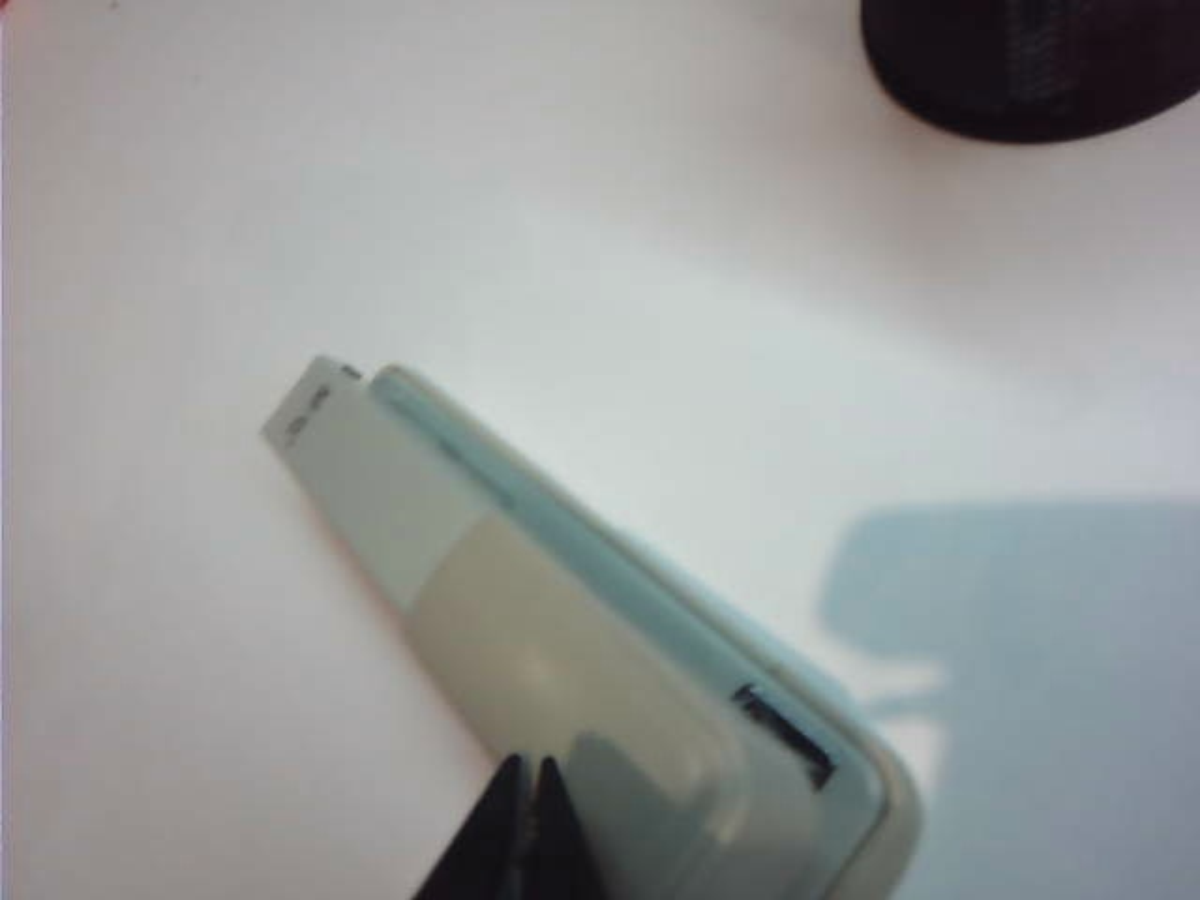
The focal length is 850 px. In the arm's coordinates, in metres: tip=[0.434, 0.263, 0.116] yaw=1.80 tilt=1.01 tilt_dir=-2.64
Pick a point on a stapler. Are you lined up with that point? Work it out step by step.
Stapler: pixel (565, 640)
Going straight down, the gripper lands at: (596, 784)
Error right in the image ~ -0.005 m
Error up in the image ~ 0.019 m
Image right, in the arm's axes = (cos(yaw), sin(yaw)) = (cos(1.80), sin(1.80)) = (-0.227, 0.974)
Image up, in the arm's axes = (-sin(yaw), cos(yaw)) = (-0.974, -0.227)
Move = error right * image right + error up * image up = -0.005 * (-0.227, 0.974) + 0.019 * (-0.974, -0.227) = (-0.017, -0.009) m
Target = tip + move = (0.434, 0.263) + (-0.017, -0.009) = (0.417, 0.254) m
Length of the move = sqrt((-0.017)**2 + (-0.009)**2) = 0.019 m
Lined up (within 0.02 m)? 0.019 < 0.02, so yes
